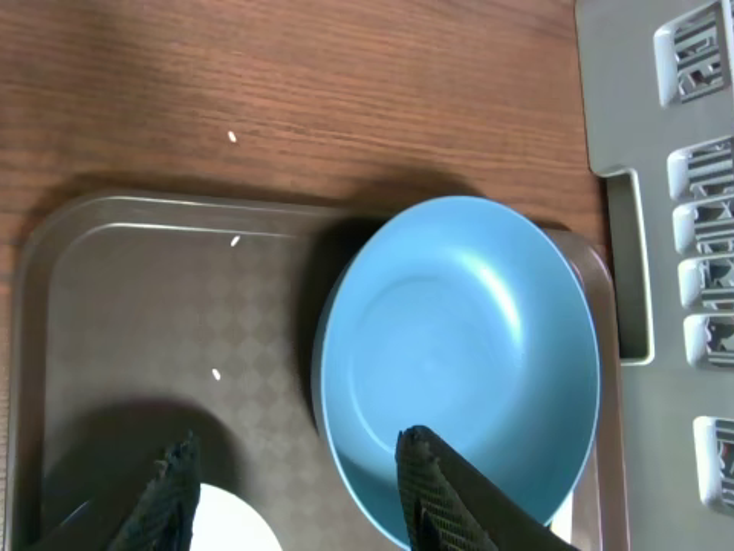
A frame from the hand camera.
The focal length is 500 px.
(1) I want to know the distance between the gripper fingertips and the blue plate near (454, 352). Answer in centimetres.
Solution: 25.7 cm.
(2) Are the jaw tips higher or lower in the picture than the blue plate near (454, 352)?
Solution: Lower.
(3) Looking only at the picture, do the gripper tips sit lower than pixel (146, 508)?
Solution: No.
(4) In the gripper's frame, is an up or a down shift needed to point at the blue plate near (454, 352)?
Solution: Down.
